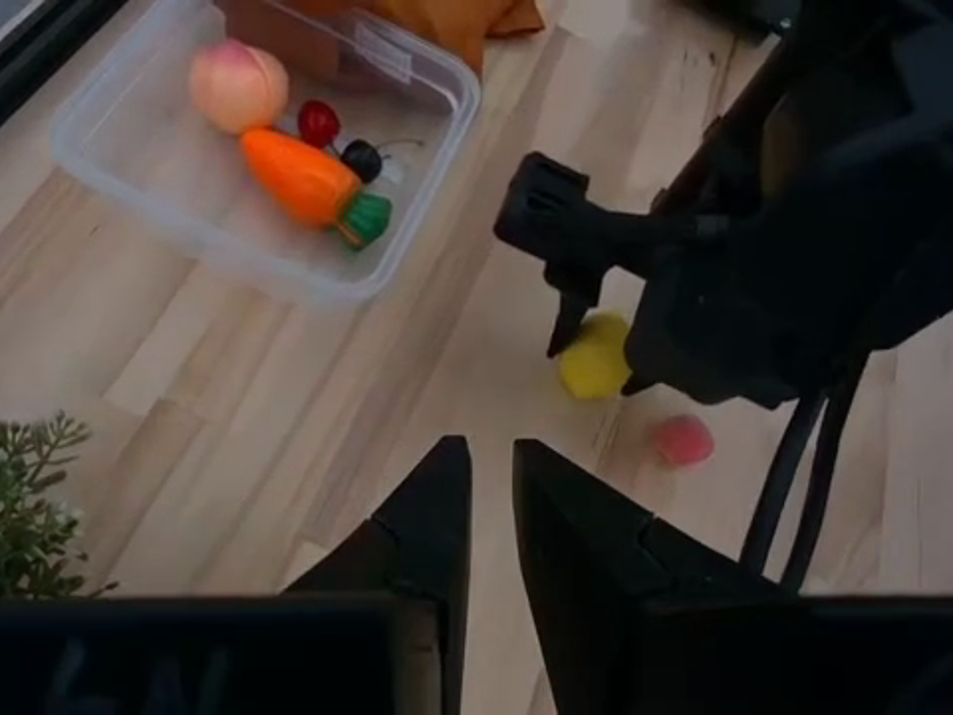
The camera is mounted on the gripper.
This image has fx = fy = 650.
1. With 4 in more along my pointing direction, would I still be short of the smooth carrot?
Yes
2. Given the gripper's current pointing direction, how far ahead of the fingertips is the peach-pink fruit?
Approximately 10.8 in
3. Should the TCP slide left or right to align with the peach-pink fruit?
Left
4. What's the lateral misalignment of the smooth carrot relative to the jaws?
Left by 3.1 in
